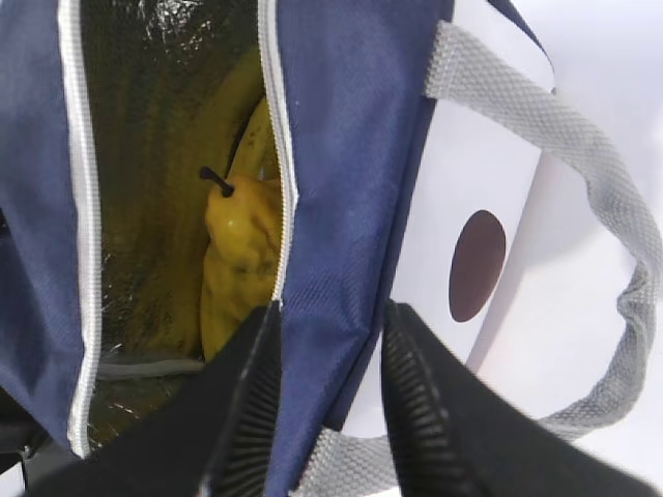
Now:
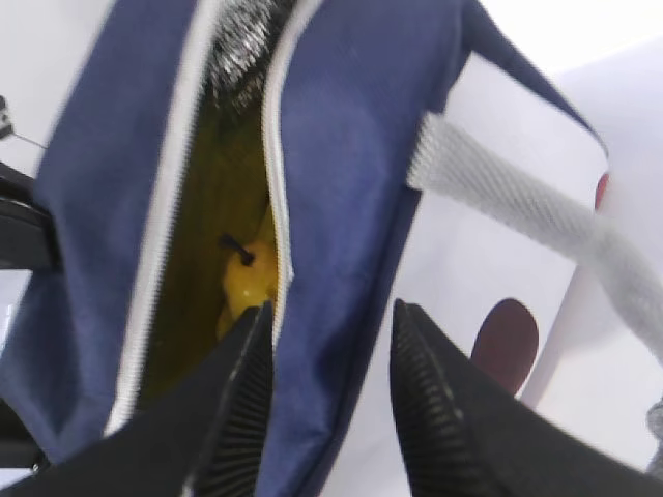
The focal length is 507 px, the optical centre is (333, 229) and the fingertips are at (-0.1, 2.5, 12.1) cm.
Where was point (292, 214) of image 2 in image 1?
[295, 135]
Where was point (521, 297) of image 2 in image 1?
[491, 208]
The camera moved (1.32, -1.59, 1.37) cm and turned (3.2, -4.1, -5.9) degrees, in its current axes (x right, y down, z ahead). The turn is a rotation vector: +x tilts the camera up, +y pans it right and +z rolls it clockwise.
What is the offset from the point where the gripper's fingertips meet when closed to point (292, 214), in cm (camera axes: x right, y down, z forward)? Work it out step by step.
Same point in image 1: (295, 135)
Lens distortion: small
Corrected for the turn = (295, 135) rotated by (-3.2, 4.1, 5.9) degrees = (340, 163)
Disparity in y = 163 - 214 = -51 px
Pixels from centre = 163 - 229 = -66 px
Depth = (focal length * move down - pixels from centre * move ahead) / disparity = (507 * (-1.59) - (-66) * 1.37) / (-51) = (-806.13 - (-90.42)) / (-51) = -715.71 / (-51) = 14.0 cm
Right of the camera = (x - centre x) * depth / focal length = (292 - 333) * 14.0 / 507 = -1.1 cm
Down from the camera = (y - centre y) * depth / focal length = (214 - 229) * 14.0 / 507 = -0.4 cm
From the fingertips = (right, down, depth) - fingertips = (-1.1, -0.4, 14.0) - (-0.1, 2.5, 12.1) = (-1.0, -2.9, 1.9) cm
Between the fingers? no
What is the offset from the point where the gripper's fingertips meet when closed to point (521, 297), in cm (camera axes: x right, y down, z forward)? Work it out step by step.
Same point in image 1: (491, 208)
Lens distortion: small
Corrected for the turn = (491, 208) rotated by (-3.2, 4.1, 5.9) degrees = (532, 255)
Disparity in y = 255 - 297 = -42 px
Pixels from centre = 255 - 229 = 26 px
Depth = (focal length * move down - pixels from centre * move ahead) / disparity = (507 * (-1.59) - 26 * 1.37) / (-42) = (-806.13 - 35.62) / (-42) = -841.75 / (-42) = 20.0 cm
Right of the camera = (x - centre x) * depth / focal length = (521 - 333) * 20.0 / 507 = 7.4 cm
Down from the camera = (y - centre y) * depth / focal length = (297 - 229) * 20.0 / 507 = 2.7 cm
From the fingertips = (right, down, depth) - fingertips = (7.4, 2.7, 20.0) - (-0.1, 2.5, 12.1) = (7.5, 0.2, 7.9) cm
Between the fingers? no
